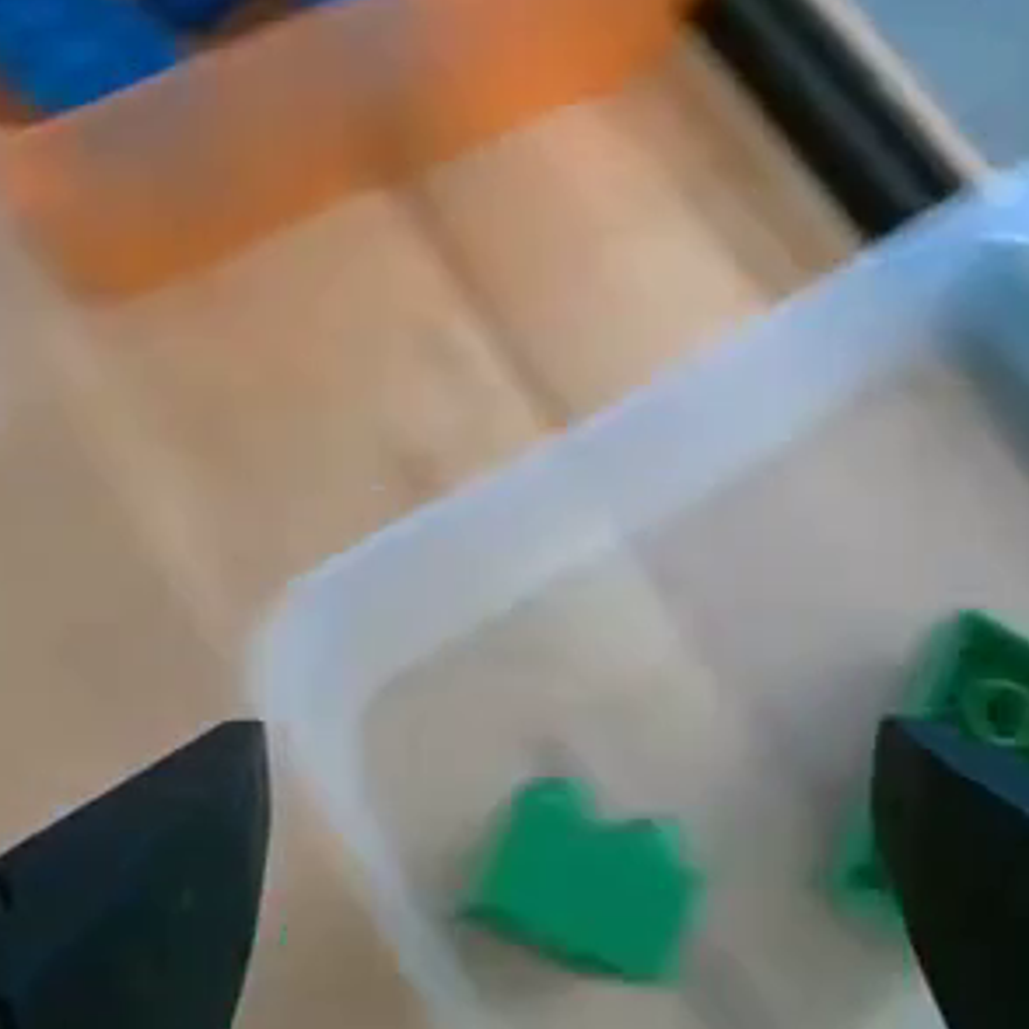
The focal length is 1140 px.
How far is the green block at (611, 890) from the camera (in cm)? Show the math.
Actual size ≈ 3.2 cm
Edge pixels: (491, 837), (692, 927)
Apparent size = √((692 − 491)² + (927 − 837)²) = 220 px
Distance = focal length × actual size ÷ apparent size = 1140 × 3.2 ÷ 220 = 16.6 cm
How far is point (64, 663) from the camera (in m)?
0.236
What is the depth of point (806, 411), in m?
0.264
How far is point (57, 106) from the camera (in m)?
0.262
